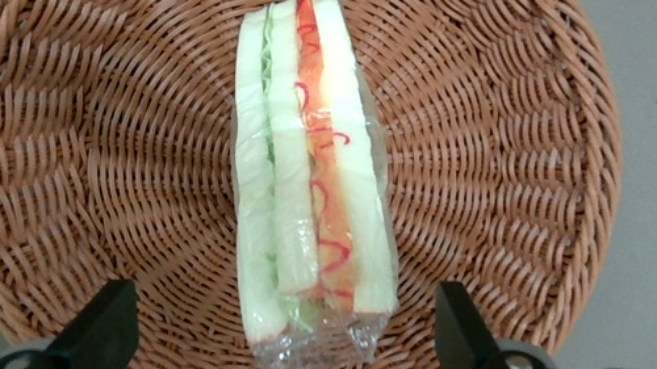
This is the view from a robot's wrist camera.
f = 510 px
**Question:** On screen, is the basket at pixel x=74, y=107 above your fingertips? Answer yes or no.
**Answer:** Yes

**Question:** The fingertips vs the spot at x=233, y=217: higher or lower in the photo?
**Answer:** Lower

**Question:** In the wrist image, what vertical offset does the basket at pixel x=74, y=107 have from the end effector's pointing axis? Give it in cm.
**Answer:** up by 4.6

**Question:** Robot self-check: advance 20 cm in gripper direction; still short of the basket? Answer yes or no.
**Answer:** No

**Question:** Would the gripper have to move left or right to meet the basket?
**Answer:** left

